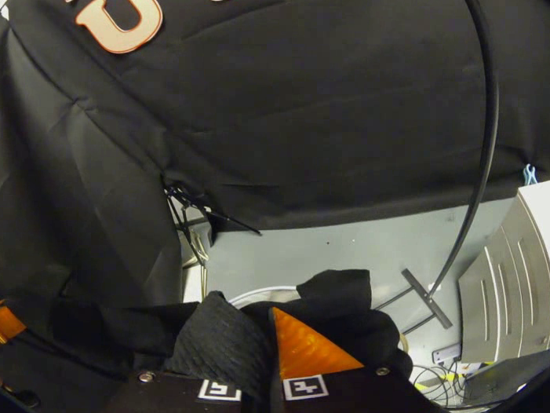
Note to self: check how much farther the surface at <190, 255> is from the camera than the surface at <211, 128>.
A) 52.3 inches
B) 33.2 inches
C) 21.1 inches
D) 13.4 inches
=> C) 21.1 inches
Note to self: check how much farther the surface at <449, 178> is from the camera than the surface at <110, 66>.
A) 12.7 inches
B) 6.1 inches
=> A) 12.7 inches
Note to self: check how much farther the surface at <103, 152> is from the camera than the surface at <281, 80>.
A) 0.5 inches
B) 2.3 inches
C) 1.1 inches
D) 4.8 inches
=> D) 4.8 inches
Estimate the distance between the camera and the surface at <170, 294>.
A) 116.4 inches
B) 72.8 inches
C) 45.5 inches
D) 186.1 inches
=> C) 45.5 inches
